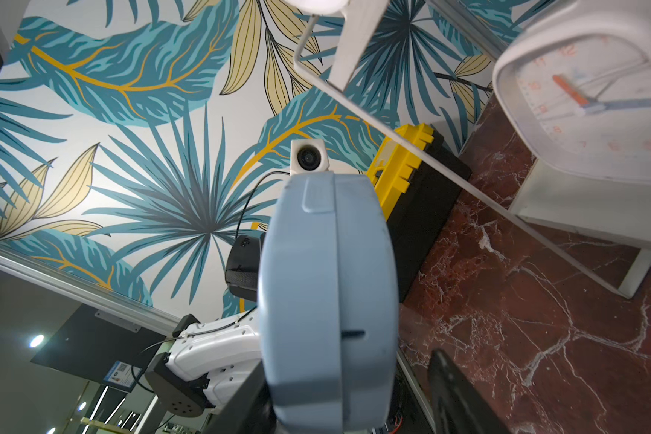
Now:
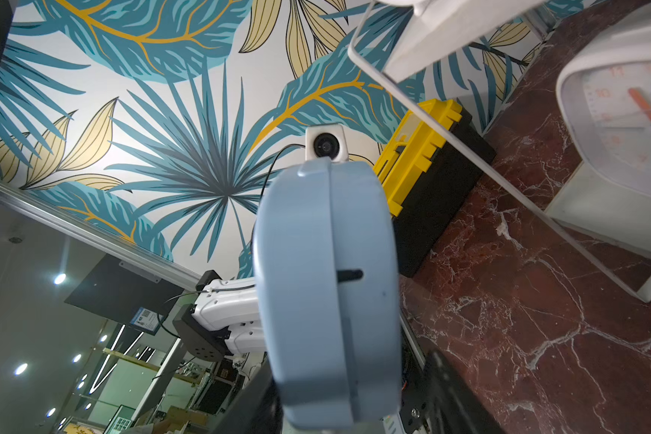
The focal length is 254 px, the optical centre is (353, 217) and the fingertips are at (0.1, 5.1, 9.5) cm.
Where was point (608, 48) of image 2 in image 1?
[525, 38]
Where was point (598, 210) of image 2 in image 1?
[556, 202]
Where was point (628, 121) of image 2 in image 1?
[561, 108]
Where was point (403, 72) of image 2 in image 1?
[342, 75]
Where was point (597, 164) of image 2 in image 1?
[547, 156]
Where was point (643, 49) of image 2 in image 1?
[551, 33]
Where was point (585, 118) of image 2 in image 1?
[526, 112]
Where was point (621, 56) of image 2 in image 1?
[535, 43]
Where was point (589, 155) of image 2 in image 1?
[537, 148]
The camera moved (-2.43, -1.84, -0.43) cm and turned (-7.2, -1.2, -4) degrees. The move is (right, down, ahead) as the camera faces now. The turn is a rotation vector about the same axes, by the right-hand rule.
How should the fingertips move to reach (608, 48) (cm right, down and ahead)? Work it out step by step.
Match in image 1: (525, 38)
Lens distortion: small
With the camera's turn undone = (525, 38) rotated by (7.2, 1.2, 4) degrees = (566, -3)
Parallax in y = -3 - 48 = -51 px
Pixels from centre = -3 - 217 = -220 px
Depth = (focal length · move down - pixels from centre · move ahead) / parallax = (254 · (-1.84) - (-220) · (-0.43)) / (-51) = (-467.36 - 94.6) / (-51) = -561.96 / (-51) = 11.0 cm
Right of the camera ≈ 11.1 cm
Down from the camera ≈ -6.8 cm
Offset = (right, down, depth) - fingertips = (11.1, -6.8, 11.0) - (0.1, 5.1, 9.5) = (11.0, -11.9, 1.5) cm
Would the fingertips close on that exact spot? no
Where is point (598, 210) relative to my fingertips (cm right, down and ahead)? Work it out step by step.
Match in image 1: (556, 202)
Lens distortion: small
With the camera's turn undone = (556, 202) rotated by (7.2, 1.2, 4) degrees = (569, 184)
Parallax in x = 569 - 598 = -29 px
Pixels from centre = 569 - 353 = 216 px
Depth = (focal length · move right - pixels from centre · move ahead) / parallax = (254 · (-2.43) - 216 · (-0.43)) / (-29) = (-617.22 - (-92.88)) / (-29) = -524.34 / (-29) = 18.1 cm
Right of the camera = (x - centre x) · depth / focal length = (598 - 353) · 18.1 / 254 = 17.5 cm
Down from the camera = (y - centre y) · depth / focal length = (210 - 217) · 18.1 / 254 = -0.5 cm
Offset = (right, down, depth) - fingertips = (17.5, -0.5, 18.1) - (0.1, 5.1, 9.5) = (17.4, -5.6, 8.6) cm
Would the fingertips close on that exact spot? no
